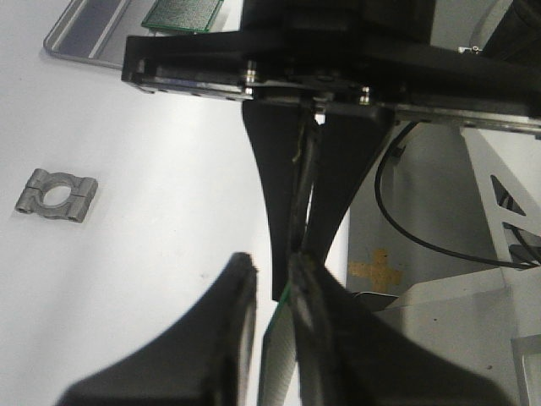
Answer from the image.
- Report the depth value at the surface at (37, 296). Tell me briefly.
- Depth: 0.307 m.
- Estimate the distance from the camera to the surface at (38, 145). Tell me briefly.
- It's roughly 0.373 m from the lens.
- Is the camera closer to the surface at (105, 95) than to the surface at (406, 255)? Reply YES or NO.
- YES.
- Determine the distance from the surface at (406, 255) to the surface at (38, 145). Tell me briefly.
- About 1.037 m apart.
- depth of the surface at (260, 51)
Tell me briefly.
- Close to 0.137 m.
- Estimate depth: the surface at (281, 269). Tell me briefly.
- 0.169 m or so.
- What's the distance to the surface at (100, 228) from the camera position? Tell me briefly.
- 0.339 m.
- how far away is the surface at (105, 95) from the surface at (281, 269)
Tell me briefly.
- Approximately 0.318 m.
